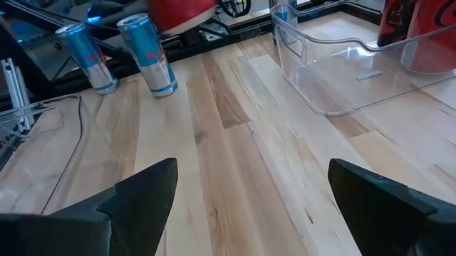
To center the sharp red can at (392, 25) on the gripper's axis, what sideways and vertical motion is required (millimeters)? 230 millimeters to the right; 81 millimeters up
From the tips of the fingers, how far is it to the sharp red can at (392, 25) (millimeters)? about 372 millimeters
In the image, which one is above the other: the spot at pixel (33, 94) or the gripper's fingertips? the spot at pixel (33, 94)
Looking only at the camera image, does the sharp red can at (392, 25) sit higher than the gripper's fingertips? yes
